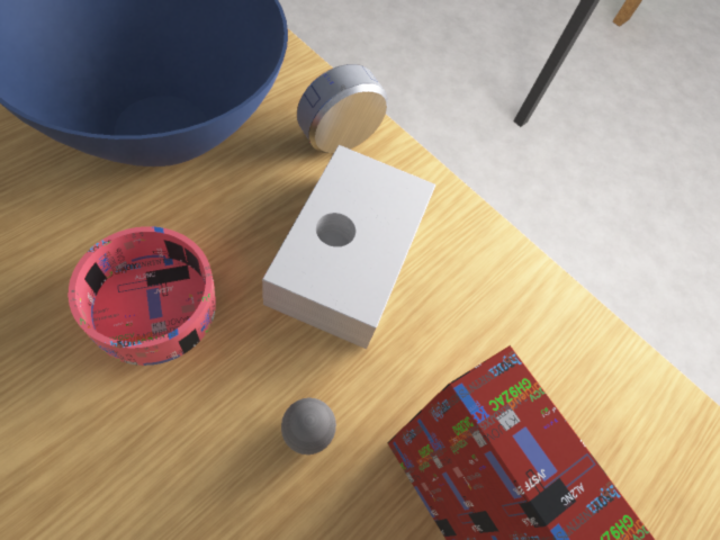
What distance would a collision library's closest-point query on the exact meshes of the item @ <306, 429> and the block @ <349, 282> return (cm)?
~6.0 centimetres
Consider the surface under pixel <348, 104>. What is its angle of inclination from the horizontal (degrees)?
~90 degrees
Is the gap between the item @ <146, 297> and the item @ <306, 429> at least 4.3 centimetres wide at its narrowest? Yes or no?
yes
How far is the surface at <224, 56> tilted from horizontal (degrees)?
~54 degrees
